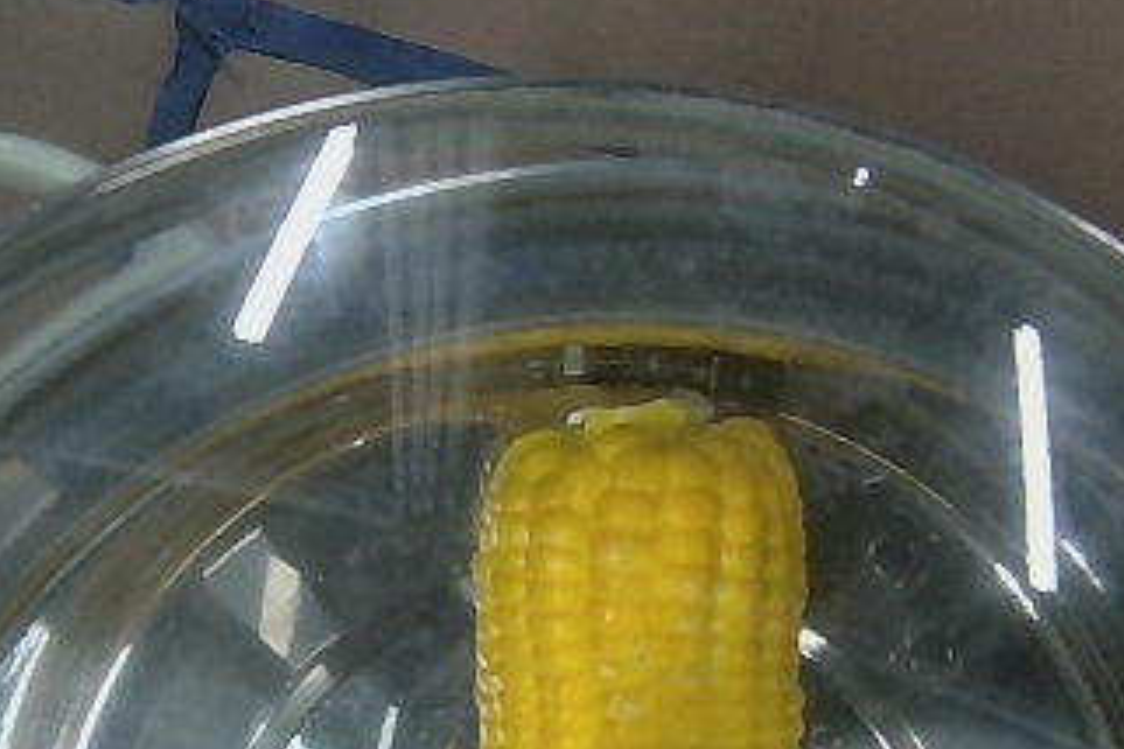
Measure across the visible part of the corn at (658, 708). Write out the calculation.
Actual size ≈ 4.8 cm
Edge pixels: (477, 704), (803, 712)
Size in pixels = sqrt((803 - 477)^2 + (712 - 704)^2) = 326 px
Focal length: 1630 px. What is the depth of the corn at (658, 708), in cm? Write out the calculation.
Depth = focal length * actual size / size in pixels = 1630 * 4.8 / 326 = 24.0 cm
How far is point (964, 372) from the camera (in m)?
0.200
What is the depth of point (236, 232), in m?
0.193
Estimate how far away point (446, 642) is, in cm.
27.7
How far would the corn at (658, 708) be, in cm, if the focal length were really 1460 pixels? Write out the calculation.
Depth = focal length * actual size / size in pixels = 1460 * 4.8 / 326 = 21.5 cm
